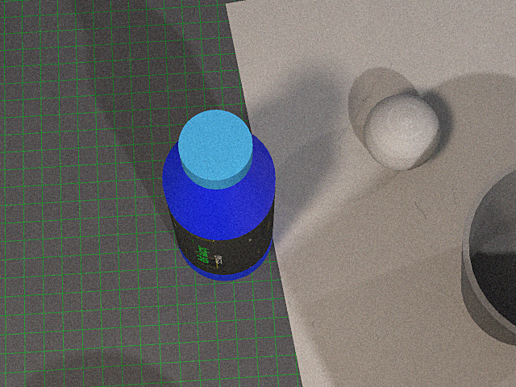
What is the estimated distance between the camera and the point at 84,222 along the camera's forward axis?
61.6 cm

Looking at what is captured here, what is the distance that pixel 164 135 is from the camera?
0.630 metres

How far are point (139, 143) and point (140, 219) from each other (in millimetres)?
43

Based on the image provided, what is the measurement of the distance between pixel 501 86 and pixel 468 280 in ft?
0.493

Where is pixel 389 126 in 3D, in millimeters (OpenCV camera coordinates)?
(66, -34, 591)

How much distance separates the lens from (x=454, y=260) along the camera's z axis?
61.0cm

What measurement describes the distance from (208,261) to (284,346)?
6.6 centimetres

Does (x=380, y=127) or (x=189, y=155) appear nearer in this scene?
(x=189, y=155)

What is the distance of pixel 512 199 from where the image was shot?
1.869ft

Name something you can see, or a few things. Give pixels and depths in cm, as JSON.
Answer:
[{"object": "ball", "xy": [401, 132], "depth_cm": 58.9}]

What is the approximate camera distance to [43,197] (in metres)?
0.620

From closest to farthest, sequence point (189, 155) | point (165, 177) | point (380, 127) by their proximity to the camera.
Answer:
1. point (189, 155)
2. point (165, 177)
3. point (380, 127)

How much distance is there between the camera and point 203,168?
470 millimetres

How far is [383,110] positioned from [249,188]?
0.419ft

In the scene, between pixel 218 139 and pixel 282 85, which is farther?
pixel 282 85

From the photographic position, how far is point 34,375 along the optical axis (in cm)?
59.4

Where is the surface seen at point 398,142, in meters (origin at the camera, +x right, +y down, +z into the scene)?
(0.071, -0.026, 0.590)

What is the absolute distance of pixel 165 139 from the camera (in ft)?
2.064
